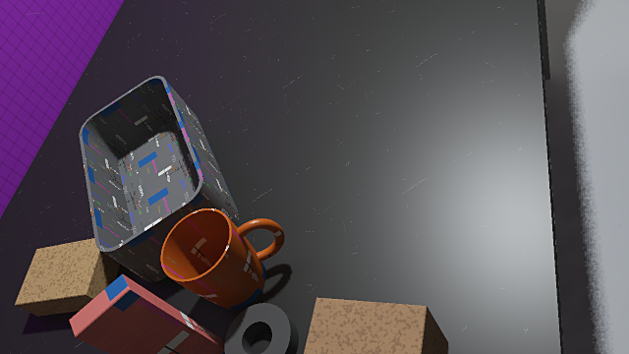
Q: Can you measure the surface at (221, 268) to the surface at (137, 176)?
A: 30.4cm.
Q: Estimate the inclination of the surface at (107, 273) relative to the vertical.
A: 0°.
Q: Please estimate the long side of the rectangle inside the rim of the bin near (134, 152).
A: 24.4cm.
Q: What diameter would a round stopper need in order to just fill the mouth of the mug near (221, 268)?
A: 7.3cm.
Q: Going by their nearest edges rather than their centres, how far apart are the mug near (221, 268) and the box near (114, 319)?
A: 2.3cm.
